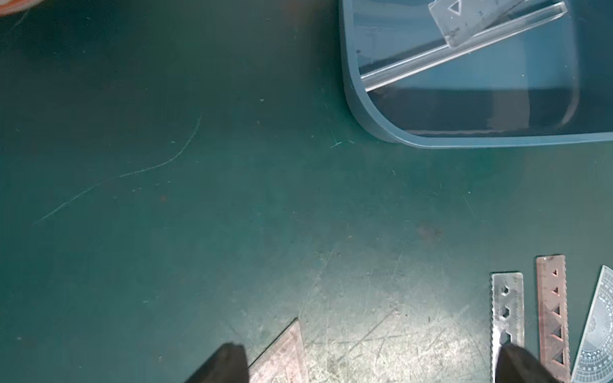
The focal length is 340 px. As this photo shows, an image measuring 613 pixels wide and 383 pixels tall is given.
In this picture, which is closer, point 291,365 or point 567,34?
point 291,365

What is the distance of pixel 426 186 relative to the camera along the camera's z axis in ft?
0.84

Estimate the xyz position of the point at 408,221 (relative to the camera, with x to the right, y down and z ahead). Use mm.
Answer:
(80, 21, 255)

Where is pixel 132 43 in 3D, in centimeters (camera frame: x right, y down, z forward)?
(-10.7, -8.9, 24.0)

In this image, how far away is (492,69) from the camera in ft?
0.86

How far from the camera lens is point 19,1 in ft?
0.64

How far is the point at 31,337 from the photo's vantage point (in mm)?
235

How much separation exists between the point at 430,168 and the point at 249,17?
0.552 ft

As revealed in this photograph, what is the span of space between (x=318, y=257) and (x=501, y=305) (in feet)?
0.52

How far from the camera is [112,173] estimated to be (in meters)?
0.24

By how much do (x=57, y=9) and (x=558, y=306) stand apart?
1.381ft

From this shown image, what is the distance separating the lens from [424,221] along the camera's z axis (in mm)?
256

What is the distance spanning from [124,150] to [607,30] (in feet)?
1.24

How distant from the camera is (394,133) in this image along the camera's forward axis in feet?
0.62

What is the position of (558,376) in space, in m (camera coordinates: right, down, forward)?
(0.220, 0.153, 0.266)

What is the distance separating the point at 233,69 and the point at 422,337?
0.23 metres

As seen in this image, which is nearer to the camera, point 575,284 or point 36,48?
point 36,48

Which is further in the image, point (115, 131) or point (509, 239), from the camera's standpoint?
point (509, 239)

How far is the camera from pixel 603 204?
0.27 m

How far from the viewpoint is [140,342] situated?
23.9 centimetres

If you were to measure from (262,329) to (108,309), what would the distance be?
9.2 cm
